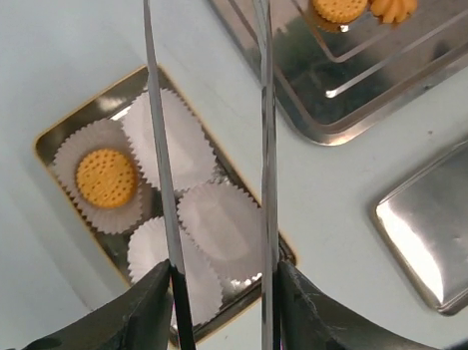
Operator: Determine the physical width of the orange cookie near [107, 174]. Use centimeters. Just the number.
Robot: 4.9
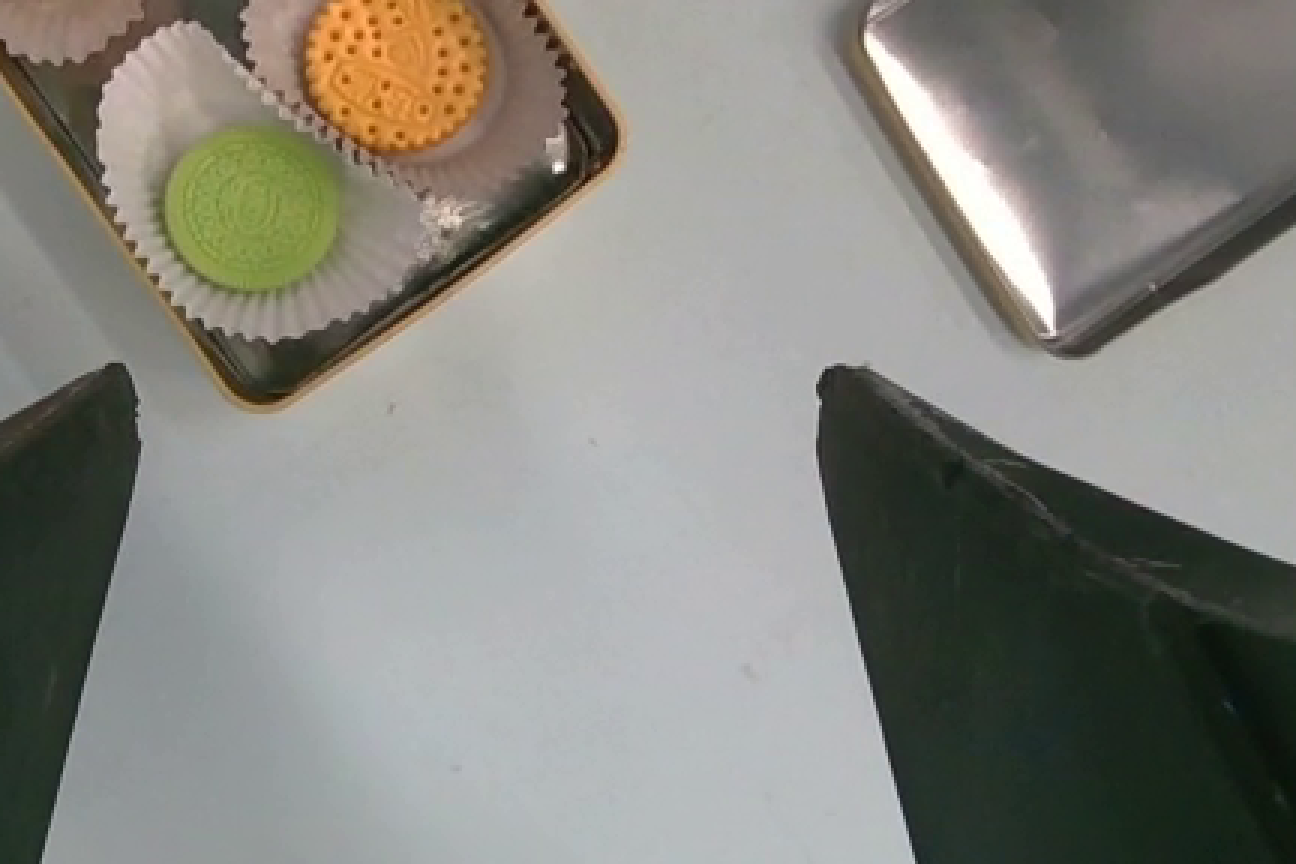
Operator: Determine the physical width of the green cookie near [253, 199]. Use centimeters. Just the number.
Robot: 4.5
